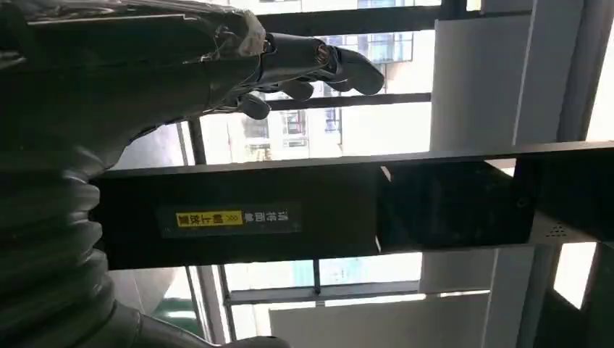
Which of the two, pixel (x=541, y=88) or pixel (x=152, y=232), is further from the camera? -> pixel (x=541, y=88)
Can you tell how far pixel (x=400, y=193) is from the camera? Measure in centimeters. -> 43
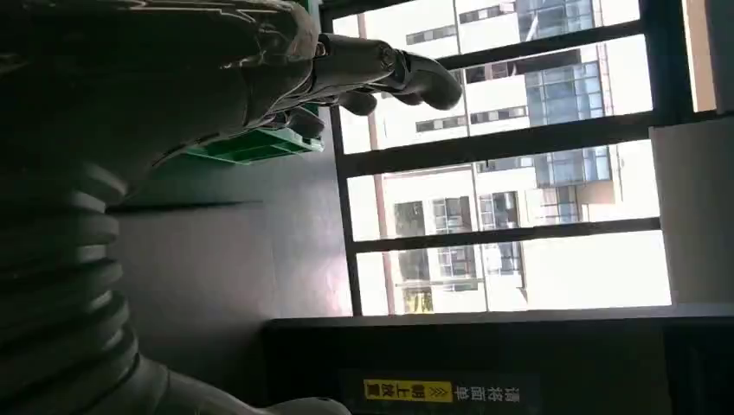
Which of the two, pixel (x=700, y=130) or pixel (x=454, y=383), is further from the camera? -> pixel (x=700, y=130)
Can you tell how far pixel (x=561, y=321) is from the camera? Measure in centimeters. -> 35
